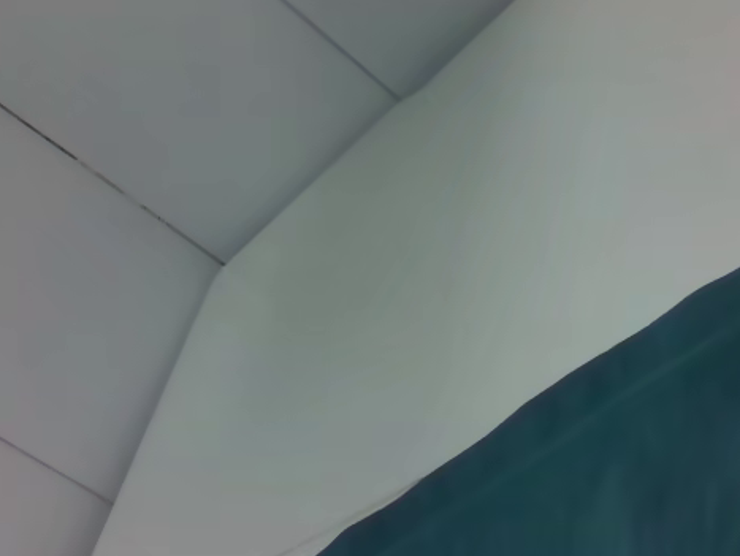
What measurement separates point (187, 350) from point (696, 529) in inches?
34.79

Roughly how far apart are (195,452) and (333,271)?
0.216m

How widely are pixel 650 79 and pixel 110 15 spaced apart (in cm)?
63.7

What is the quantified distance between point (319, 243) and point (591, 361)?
21.57 inches

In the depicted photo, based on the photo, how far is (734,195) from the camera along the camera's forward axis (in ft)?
1.544

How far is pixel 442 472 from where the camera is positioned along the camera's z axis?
0.524m

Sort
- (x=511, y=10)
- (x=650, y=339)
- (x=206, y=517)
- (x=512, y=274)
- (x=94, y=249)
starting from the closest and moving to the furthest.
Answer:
(x=650, y=339)
(x=512, y=274)
(x=206, y=517)
(x=511, y=10)
(x=94, y=249)

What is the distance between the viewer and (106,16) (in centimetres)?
103.5

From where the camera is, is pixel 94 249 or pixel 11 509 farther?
pixel 94 249

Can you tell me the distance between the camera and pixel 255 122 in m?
1.108

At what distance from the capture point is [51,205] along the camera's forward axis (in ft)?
3.812

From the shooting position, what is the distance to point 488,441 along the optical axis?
1.669 feet

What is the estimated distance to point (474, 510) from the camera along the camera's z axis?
1.570 feet

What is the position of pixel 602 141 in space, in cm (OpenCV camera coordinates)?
(14.7, -8.6, 61.6)

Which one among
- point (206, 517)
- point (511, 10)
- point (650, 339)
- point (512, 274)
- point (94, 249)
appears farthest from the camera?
point (94, 249)

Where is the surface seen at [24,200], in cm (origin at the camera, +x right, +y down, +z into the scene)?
(-41.3, -9.3, 114.1)

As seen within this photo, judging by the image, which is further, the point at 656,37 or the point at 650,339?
the point at 656,37

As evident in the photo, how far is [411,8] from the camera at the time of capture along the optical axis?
3.212ft

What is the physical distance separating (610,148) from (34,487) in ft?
2.358

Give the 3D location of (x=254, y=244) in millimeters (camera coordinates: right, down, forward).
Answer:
(-148, -43, 1220)

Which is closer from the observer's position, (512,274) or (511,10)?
(512,274)

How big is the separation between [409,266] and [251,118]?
1.406 ft

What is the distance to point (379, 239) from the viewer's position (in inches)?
33.53
